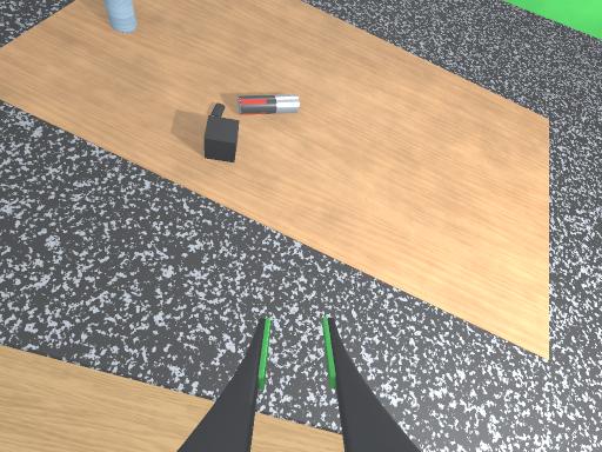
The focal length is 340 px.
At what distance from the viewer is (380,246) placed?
1.176ft

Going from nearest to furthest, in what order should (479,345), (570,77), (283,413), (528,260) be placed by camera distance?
1. (283,413)
2. (479,345)
3. (528,260)
4. (570,77)

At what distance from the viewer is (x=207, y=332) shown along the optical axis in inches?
11.16

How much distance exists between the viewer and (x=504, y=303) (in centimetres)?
36.1

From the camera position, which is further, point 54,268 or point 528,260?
point 528,260

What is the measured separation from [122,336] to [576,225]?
21.18 inches

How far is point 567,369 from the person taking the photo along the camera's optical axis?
1.124ft

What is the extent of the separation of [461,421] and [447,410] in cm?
1.5

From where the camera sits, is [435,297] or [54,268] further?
[435,297]

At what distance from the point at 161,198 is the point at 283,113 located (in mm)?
181

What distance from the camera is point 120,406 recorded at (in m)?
0.930

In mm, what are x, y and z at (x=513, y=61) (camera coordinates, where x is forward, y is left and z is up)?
(595, -374, 289)

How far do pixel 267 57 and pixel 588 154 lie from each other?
19.85 inches

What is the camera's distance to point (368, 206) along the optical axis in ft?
1.243

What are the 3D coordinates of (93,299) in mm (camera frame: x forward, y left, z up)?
(276, 169, -60)

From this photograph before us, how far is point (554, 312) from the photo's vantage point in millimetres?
371

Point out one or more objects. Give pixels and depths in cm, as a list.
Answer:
- battery (267, 104): 39.1 cm
- plug (218, 110): 38.6 cm
- cube (221, 139): 33.7 cm
- cylinder (121, 15): 39.9 cm

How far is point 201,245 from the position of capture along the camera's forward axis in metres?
0.317
